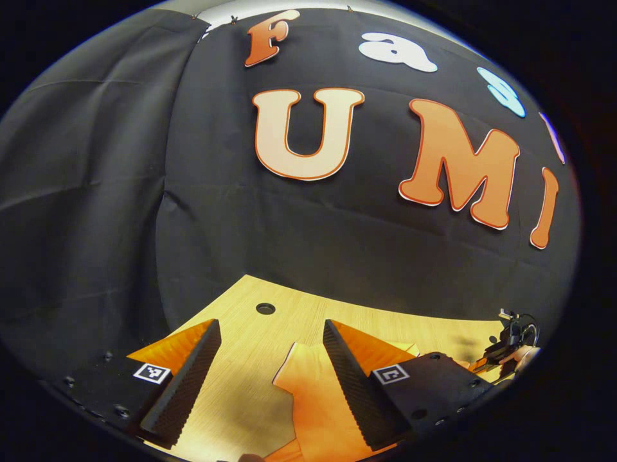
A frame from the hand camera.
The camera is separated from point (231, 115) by 550mm.
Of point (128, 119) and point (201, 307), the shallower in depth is point (128, 119).
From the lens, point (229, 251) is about 669mm away.
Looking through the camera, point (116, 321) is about 415mm away.
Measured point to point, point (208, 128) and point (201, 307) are 762mm apart.
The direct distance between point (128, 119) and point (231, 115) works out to 353mm.
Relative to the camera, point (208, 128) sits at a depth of 541mm.
